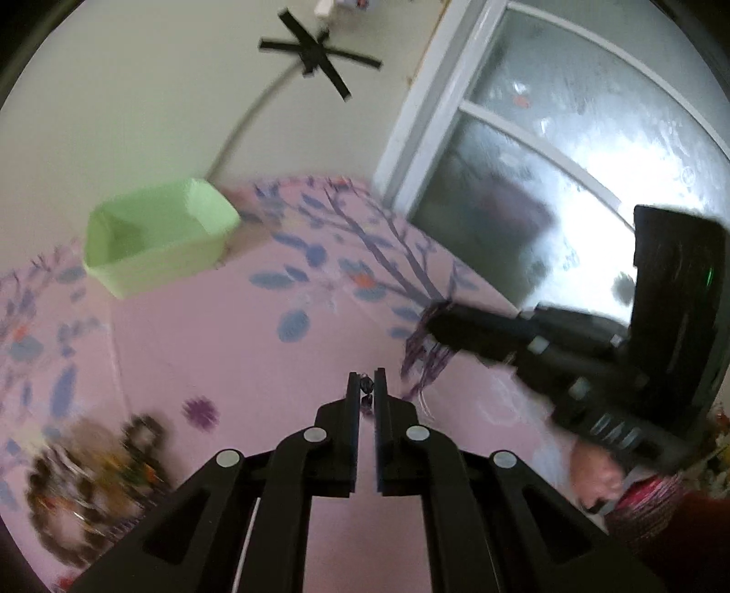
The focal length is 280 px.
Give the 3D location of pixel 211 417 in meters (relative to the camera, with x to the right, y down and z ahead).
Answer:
(-0.112, 0.077, 0.171)

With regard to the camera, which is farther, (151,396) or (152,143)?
(152,143)

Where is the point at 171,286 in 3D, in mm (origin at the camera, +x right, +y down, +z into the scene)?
(-198, -25, 235)

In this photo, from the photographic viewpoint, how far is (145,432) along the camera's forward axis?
0.460 ft

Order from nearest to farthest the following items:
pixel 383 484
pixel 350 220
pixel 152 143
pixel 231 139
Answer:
pixel 383 484 < pixel 152 143 < pixel 231 139 < pixel 350 220

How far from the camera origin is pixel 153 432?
5.63 inches

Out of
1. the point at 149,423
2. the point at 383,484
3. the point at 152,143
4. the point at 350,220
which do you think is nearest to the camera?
the point at 383,484

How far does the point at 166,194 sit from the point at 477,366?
0.453 meters

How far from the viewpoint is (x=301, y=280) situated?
0.300 metres

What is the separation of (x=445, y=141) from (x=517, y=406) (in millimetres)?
492

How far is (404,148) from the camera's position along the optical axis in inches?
20.36

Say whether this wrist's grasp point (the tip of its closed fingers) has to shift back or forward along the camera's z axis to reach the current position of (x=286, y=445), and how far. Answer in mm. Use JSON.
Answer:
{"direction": "back", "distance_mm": 56}

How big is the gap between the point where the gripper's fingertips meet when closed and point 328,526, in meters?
0.114

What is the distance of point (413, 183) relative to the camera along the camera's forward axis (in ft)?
1.802

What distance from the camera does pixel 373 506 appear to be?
0.165m

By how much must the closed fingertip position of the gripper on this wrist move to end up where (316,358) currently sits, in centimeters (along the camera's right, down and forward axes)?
(-4.2, 0.6, 10.7)

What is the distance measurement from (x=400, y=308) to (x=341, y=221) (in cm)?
19.1

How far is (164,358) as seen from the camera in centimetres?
18.6

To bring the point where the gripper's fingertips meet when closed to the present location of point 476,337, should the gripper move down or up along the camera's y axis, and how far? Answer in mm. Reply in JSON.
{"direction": "up", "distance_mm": 23}

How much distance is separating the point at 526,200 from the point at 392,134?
0.311 m

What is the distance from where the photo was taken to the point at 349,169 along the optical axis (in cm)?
52.3

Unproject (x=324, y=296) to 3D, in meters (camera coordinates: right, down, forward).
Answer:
(-0.044, -0.015, 0.292)

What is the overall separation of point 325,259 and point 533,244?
1.274 ft

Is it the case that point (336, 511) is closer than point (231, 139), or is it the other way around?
point (336, 511)

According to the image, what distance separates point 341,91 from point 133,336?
0.462 metres

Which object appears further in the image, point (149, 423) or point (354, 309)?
point (354, 309)

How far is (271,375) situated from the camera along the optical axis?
213mm
